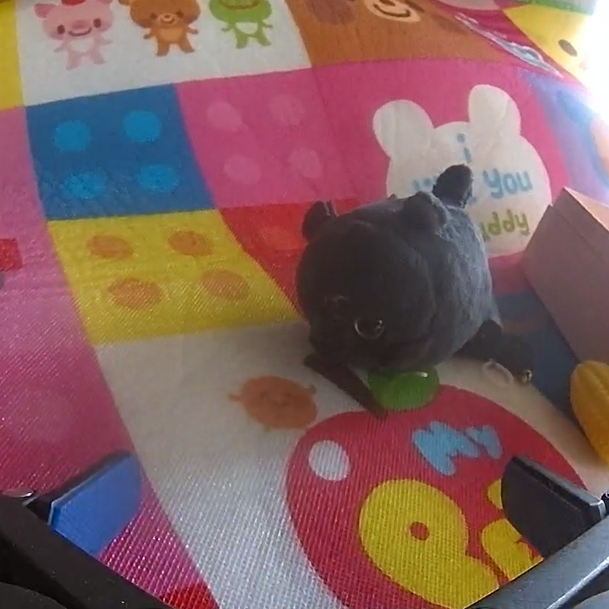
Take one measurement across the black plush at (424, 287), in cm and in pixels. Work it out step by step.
Real size ≈ 7.7 cm
Endpoints: (307, 321), (489, 269)
Size in the image = √((489 - 307)² + (321 - 269)²) = 189 px
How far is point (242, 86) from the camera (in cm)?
34.9
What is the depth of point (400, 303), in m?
0.200
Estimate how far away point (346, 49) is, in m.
0.380
